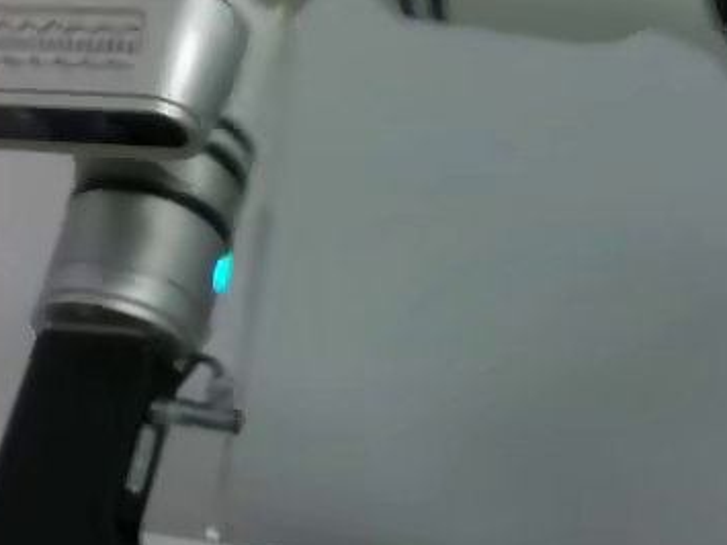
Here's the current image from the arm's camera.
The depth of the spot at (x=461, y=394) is 0.814m.
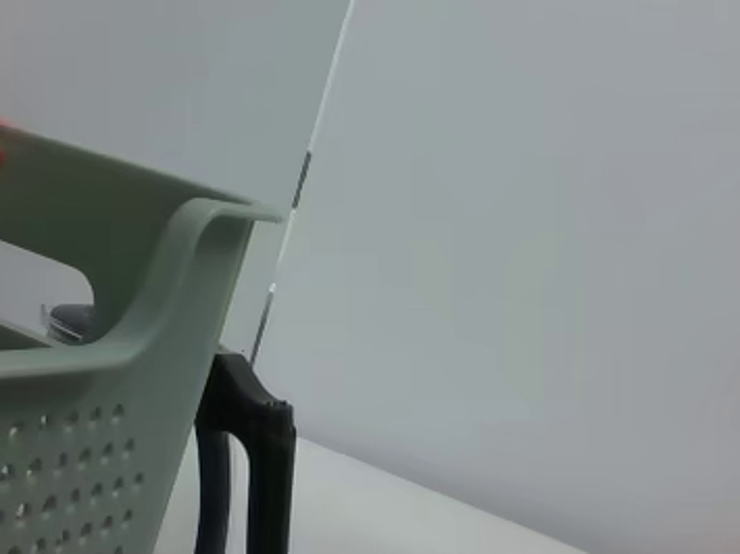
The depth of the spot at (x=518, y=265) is 0.891m.
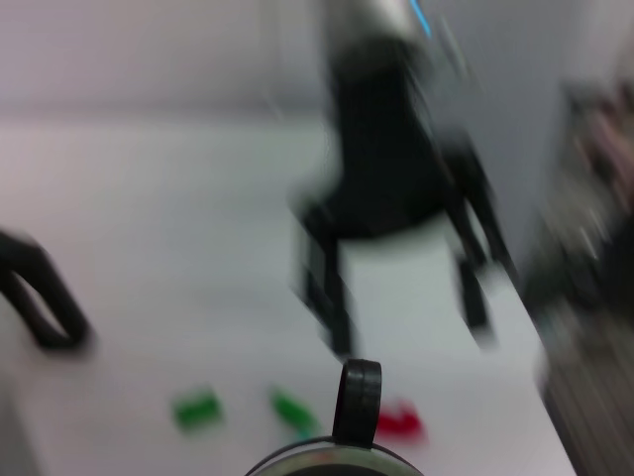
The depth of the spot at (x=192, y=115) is 0.820m.
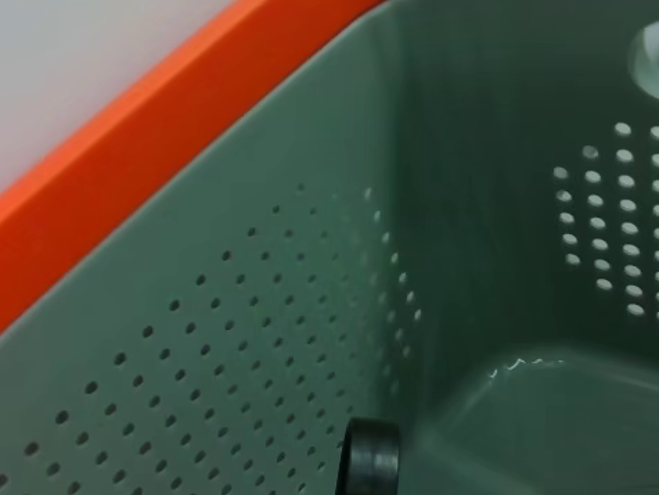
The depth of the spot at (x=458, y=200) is 0.283m.
